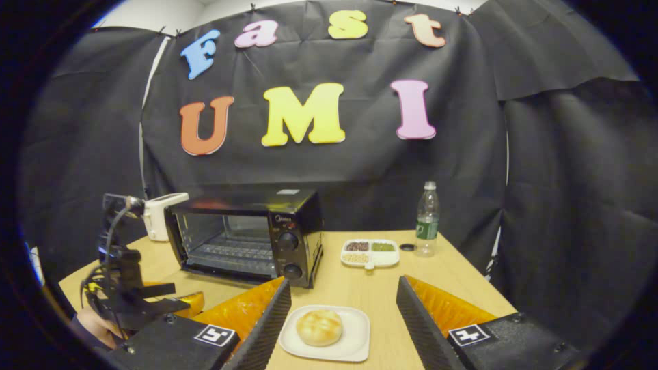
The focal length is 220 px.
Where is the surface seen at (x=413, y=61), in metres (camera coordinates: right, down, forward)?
(0.376, -0.656, 0.797)

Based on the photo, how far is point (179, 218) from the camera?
44.4 cm

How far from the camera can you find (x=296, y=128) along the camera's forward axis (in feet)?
2.909

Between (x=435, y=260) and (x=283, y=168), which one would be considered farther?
(x=283, y=168)

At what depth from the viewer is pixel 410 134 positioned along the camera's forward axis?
2.700 feet

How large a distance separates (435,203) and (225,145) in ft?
2.912

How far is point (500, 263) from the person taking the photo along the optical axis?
73.2 centimetres

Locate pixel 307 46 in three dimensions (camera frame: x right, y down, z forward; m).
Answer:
(-0.118, -0.765, 0.846)

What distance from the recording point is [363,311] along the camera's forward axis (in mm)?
338

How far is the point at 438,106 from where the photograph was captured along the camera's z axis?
79.6cm

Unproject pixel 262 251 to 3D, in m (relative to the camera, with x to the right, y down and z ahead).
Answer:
(-0.182, 0.200, 0.540)

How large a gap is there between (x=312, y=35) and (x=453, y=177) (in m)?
1.021

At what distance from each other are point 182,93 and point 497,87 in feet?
5.340

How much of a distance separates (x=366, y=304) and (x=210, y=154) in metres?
0.948

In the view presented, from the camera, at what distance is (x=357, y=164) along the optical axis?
2.825 ft

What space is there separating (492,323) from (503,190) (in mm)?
1023

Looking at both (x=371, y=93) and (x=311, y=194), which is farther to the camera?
(x=371, y=93)

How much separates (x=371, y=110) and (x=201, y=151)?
0.812 meters

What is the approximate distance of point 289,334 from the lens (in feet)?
0.895

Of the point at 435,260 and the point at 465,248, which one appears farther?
the point at 465,248

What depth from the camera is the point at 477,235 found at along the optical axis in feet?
2.660
